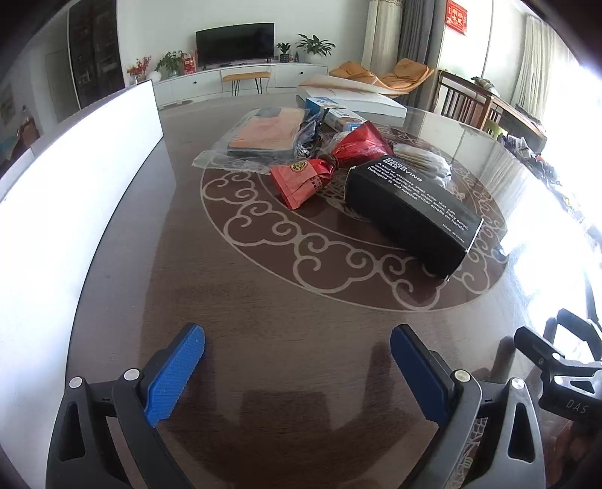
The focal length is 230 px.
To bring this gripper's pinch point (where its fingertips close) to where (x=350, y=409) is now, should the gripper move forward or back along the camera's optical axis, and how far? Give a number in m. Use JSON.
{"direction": "back", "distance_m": 0.035}

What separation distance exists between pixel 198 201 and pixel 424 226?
178mm

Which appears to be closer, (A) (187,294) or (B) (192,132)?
(A) (187,294)

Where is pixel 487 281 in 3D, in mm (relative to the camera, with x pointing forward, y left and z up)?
(143, -161, -20)

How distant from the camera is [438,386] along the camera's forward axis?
62 mm

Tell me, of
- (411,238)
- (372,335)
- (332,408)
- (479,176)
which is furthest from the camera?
(479,176)

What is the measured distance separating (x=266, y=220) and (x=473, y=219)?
15.7cm

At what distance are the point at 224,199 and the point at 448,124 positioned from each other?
23.84 inches

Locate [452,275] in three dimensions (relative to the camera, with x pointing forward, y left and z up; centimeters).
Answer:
(14.6, -12.0, -1.3)

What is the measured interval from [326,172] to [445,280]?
4.84 inches

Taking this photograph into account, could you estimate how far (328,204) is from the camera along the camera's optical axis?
0.604ft

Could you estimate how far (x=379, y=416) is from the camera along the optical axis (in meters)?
0.092

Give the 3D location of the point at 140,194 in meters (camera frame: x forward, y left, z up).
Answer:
(0.192, 0.159, 0.065)

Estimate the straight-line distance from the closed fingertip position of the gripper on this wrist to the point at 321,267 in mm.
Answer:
37

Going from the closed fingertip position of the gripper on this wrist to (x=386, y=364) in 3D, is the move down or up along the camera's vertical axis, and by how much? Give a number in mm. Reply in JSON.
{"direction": "down", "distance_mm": 23}

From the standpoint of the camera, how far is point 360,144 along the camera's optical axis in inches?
6.94

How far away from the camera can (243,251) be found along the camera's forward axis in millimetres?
153

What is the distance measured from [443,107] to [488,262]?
253.3 centimetres

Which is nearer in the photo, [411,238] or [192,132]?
[411,238]

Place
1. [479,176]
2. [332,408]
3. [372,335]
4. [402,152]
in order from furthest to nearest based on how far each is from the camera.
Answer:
[479,176] → [402,152] → [372,335] → [332,408]

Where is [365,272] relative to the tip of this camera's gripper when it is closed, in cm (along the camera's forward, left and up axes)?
(1.5, -4.6, 2.5)

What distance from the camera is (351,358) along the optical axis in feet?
0.369

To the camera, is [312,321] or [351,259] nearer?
[312,321]

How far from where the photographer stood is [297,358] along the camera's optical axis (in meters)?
0.112

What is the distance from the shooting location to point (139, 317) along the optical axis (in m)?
0.118

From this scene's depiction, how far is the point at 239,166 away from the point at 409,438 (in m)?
0.241

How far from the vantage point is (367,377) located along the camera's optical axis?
4.18 inches
